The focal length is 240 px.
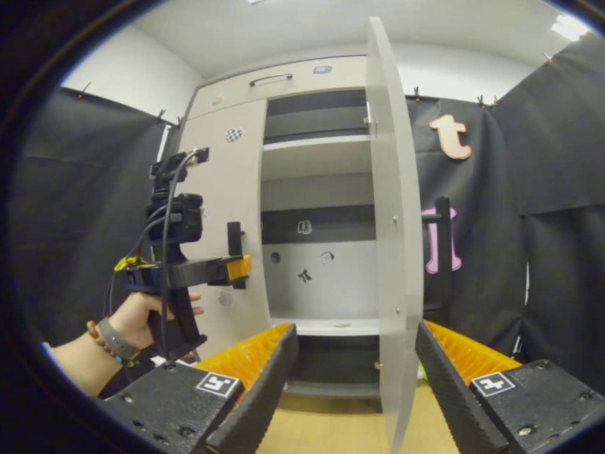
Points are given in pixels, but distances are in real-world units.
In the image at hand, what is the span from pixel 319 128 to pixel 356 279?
0.55 m

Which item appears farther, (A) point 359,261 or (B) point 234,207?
(A) point 359,261

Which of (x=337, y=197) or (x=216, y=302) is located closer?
(x=216, y=302)

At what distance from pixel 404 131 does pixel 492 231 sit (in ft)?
3.17

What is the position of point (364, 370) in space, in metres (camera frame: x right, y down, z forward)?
(0.152, 0.460, 0.522)

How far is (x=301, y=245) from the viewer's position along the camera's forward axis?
759 mm

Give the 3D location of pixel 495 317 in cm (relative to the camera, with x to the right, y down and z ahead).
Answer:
(88.8, 49.2, 73.8)

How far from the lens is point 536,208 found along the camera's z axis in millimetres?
602

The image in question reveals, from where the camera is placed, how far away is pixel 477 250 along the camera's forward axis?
796 mm

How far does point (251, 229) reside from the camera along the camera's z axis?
1.543 feet

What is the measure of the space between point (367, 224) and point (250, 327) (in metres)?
0.47

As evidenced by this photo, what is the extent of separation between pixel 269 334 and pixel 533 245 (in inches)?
44.85

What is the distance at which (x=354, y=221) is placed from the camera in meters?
0.71

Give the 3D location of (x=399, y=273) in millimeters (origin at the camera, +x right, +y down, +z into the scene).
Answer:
(83, 47, 187)

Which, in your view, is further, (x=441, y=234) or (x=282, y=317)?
(x=282, y=317)

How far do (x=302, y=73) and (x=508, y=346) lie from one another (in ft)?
5.16

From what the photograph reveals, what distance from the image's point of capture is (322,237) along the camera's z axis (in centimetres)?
74.1

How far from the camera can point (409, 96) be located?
0.93 metres

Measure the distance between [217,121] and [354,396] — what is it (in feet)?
2.83

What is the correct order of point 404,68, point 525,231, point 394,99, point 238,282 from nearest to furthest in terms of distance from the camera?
point 394,99, point 238,282, point 525,231, point 404,68

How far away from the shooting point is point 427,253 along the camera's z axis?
872 mm

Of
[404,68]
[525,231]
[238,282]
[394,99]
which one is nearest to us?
[394,99]

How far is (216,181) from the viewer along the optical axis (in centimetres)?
49.8
